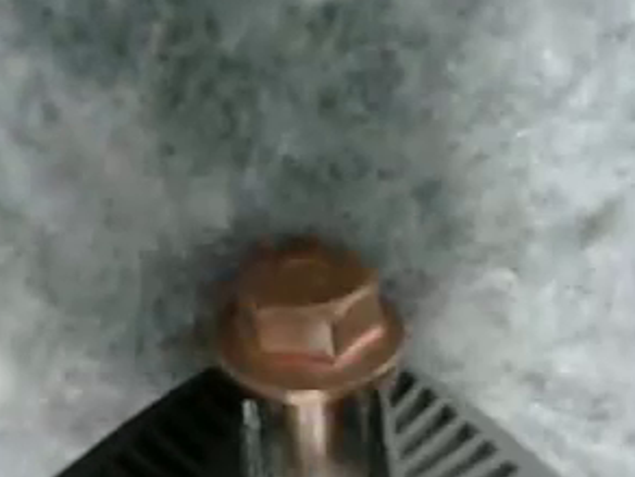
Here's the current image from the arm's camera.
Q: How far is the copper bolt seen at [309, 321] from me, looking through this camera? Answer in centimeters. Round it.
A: From where the picture was taken, the copper bolt seen at [309, 321] is about 10 cm away.
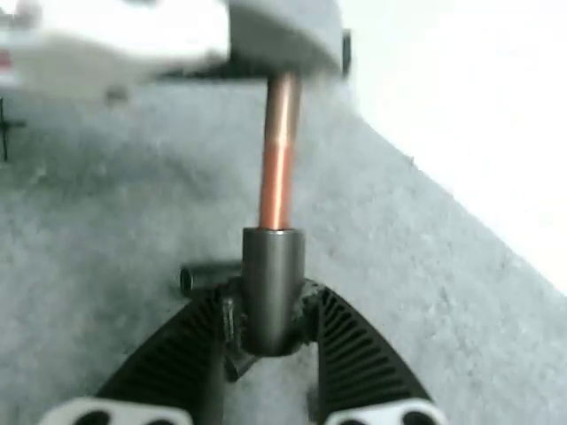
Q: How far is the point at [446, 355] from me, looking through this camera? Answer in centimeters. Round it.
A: From where the picture was taken, the point at [446, 355] is about 26 cm away.
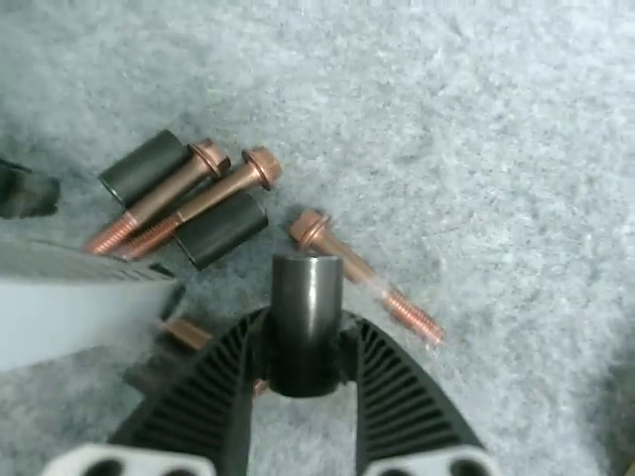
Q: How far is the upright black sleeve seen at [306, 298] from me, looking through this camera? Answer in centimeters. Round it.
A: From where the picture was taken, the upright black sleeve seen at [306, 298] is about 12 cm away.
